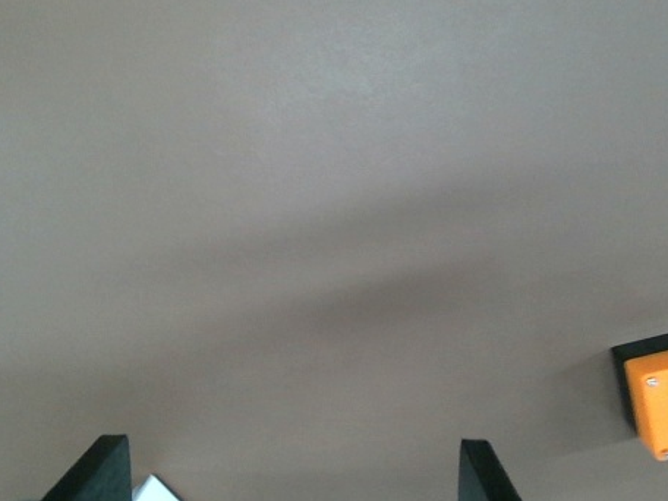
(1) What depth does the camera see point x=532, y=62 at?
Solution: Approximately 46 centimetres.
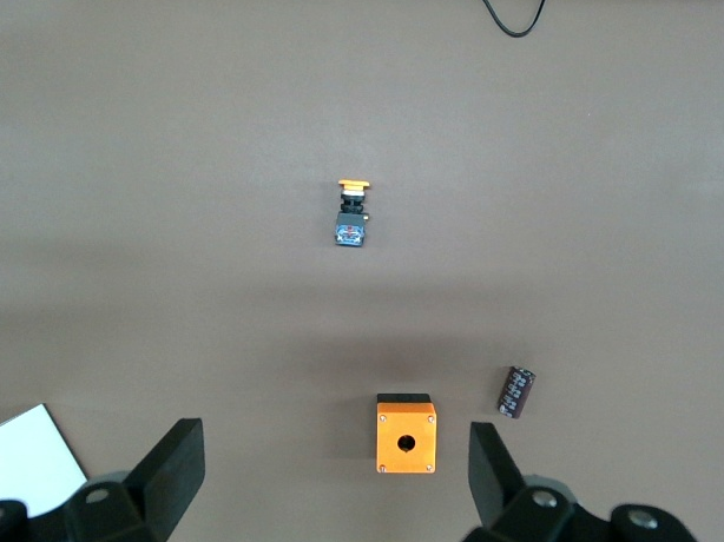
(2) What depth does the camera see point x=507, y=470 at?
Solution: Approximately 12 centimetres.
